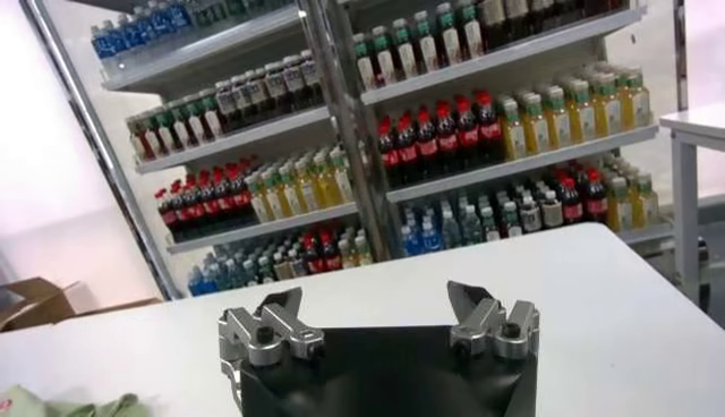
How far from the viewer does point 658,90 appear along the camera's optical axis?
138.1cm

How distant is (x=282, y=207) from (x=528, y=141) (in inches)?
36.62

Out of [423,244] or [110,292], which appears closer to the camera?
[423,244]

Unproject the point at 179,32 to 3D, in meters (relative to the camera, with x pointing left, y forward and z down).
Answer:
(0.707, 1.406, -0.681)

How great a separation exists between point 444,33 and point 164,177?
1767 millimetres

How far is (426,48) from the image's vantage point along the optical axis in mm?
1250

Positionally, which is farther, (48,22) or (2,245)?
(2,245)

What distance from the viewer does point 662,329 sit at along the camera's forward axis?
14.46 inches

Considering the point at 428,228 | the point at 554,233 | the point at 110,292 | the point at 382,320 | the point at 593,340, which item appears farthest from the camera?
the point at 110,292

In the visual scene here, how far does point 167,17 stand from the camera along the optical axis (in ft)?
4.577

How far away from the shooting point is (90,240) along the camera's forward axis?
2.447 m

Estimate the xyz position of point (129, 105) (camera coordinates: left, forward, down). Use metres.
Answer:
(1.355, 2.129, -0.610)

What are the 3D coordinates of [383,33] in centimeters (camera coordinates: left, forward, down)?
(-5.7, 127.3, -61.0)

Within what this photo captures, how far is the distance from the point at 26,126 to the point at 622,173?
10.216 feet

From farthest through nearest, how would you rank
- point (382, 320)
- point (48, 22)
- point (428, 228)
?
point (48, 22) → point (428, 228) → point (382, 320)

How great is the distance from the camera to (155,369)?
56.4 cm

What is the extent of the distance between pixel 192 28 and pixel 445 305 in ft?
4.685

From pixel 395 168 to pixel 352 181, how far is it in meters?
0.182

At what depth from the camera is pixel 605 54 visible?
4.634ft

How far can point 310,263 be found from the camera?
1510 mm

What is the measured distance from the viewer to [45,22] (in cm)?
204.8

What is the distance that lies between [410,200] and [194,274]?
3.336ft

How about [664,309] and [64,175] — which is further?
[64,175]
